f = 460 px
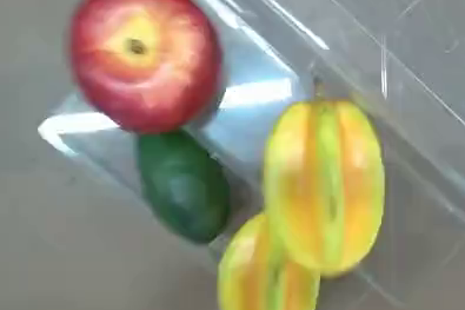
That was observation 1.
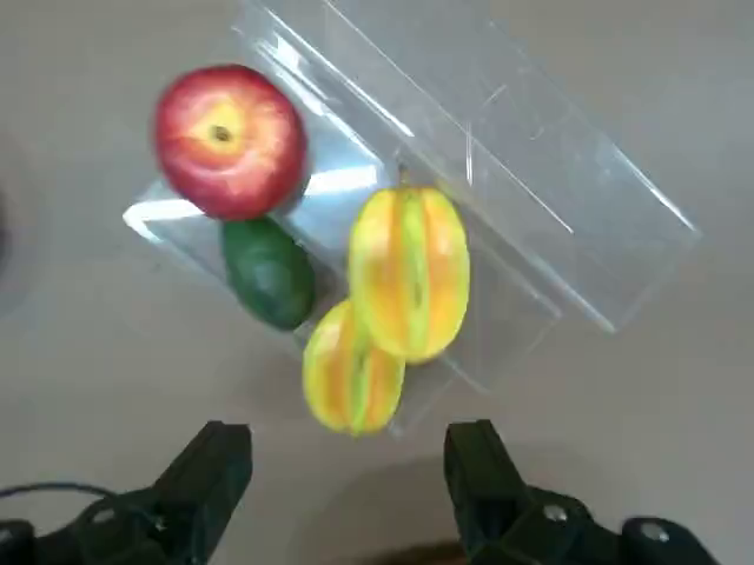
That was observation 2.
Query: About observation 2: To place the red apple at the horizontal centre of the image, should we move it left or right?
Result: right
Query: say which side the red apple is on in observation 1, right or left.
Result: left
